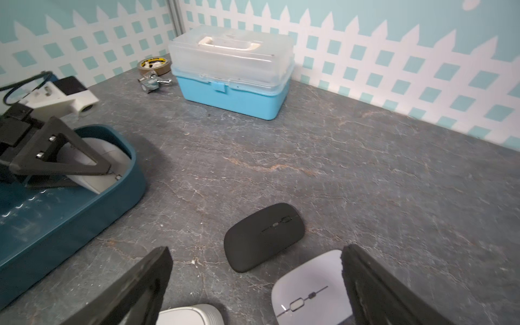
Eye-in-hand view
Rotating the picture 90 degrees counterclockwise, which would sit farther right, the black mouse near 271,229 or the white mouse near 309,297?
The white mouse

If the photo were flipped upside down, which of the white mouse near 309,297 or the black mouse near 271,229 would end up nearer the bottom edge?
The black mouse

